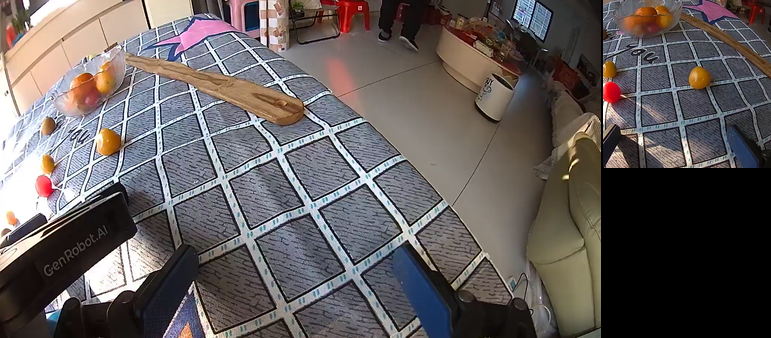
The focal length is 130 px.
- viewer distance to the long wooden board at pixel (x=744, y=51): 19.1 cm
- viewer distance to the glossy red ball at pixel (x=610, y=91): 11.1 cm
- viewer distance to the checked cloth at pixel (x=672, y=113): 12.2 cm
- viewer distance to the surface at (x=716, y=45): 19.8 cm
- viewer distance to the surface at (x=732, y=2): 145.9 cm
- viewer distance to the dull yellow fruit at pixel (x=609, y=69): 13.4 cm
